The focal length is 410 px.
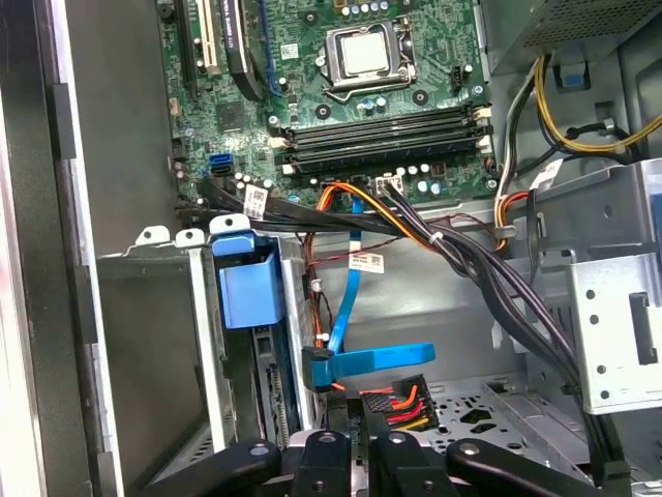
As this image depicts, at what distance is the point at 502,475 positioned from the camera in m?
0.096

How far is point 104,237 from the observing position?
188mm

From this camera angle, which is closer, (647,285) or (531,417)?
(647,285)

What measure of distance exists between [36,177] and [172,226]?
0.434 ft

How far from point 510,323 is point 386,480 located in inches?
5.18

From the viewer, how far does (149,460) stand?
0.214 meters

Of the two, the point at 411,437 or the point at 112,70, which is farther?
the point at 112,70

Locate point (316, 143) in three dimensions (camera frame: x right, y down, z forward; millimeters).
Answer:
(-10, -84, 309)

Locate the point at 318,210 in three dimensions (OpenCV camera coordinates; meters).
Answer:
(-0.007, -0.026, 0.246)

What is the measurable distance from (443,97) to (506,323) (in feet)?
0.615

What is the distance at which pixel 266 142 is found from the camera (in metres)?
0.317

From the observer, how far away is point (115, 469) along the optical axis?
0.165 meters

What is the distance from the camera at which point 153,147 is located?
0.926ft

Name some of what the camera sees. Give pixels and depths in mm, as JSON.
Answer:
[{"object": "disk", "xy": [248, 286], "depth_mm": 174}]

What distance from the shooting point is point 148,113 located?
283 mm

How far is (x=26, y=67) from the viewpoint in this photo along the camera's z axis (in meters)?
0.163

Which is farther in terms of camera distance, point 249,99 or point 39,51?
point 249,99

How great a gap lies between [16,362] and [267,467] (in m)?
0.350
